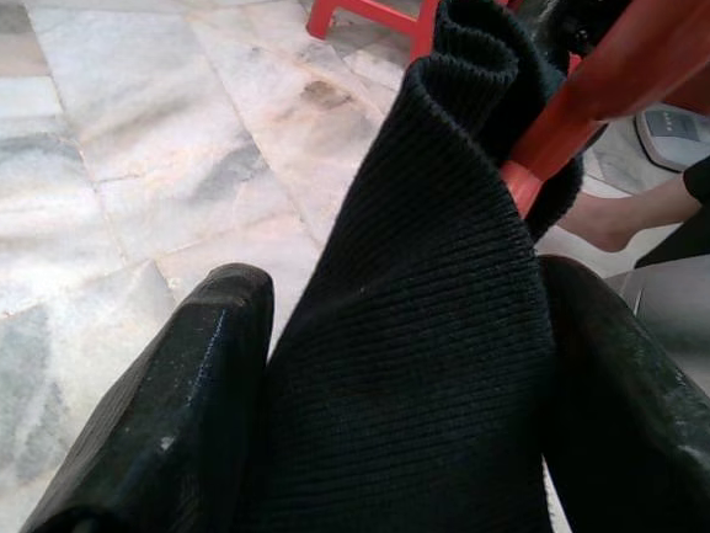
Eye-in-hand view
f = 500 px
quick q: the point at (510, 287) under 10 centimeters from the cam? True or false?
true

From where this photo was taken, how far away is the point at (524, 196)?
~7.3 centimeters

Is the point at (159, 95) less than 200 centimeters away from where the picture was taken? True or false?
true

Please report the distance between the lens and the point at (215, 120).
~102.2 centimeters

